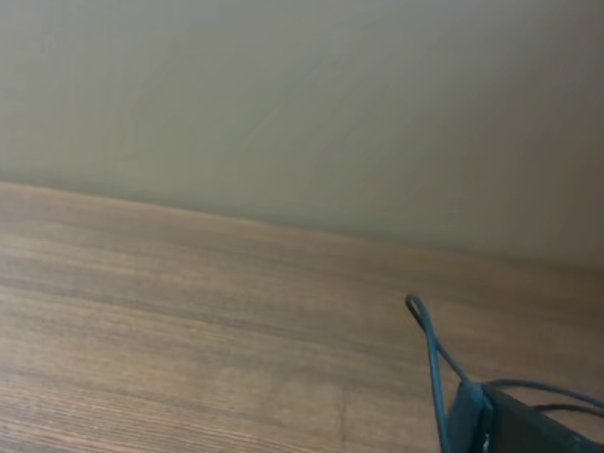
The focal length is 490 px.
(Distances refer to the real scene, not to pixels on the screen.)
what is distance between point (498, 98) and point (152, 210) 43.8 centimetres
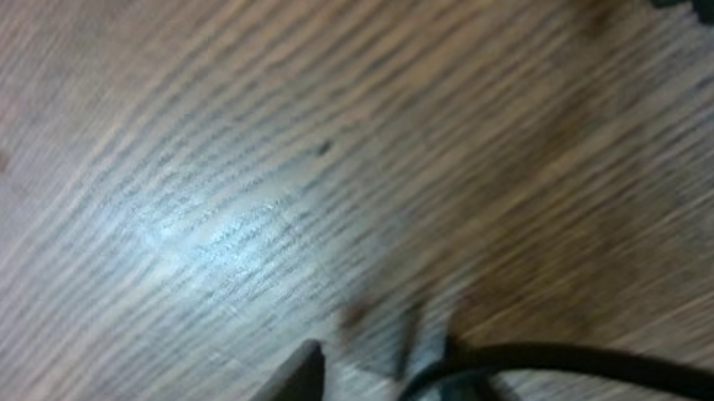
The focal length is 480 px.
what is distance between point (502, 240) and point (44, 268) 11.1 centimetres
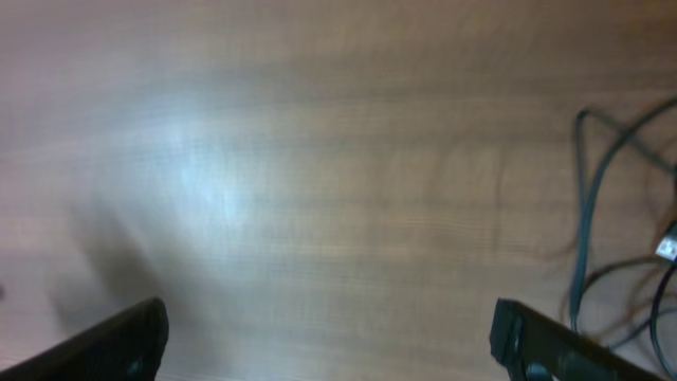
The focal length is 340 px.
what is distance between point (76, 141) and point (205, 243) 22.6 centimetres
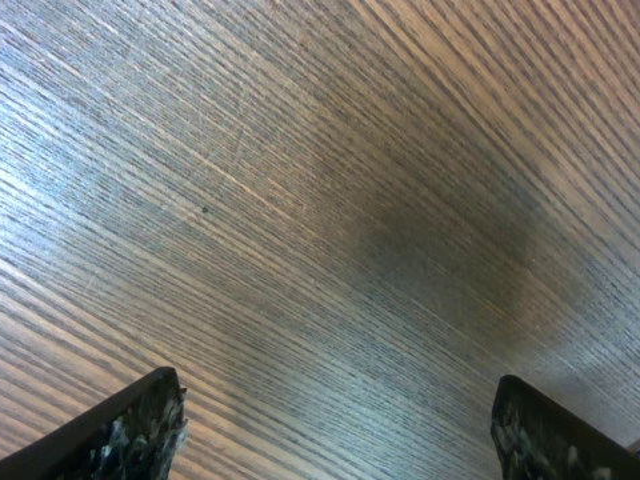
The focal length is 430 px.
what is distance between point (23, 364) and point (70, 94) 9.5 centimetres
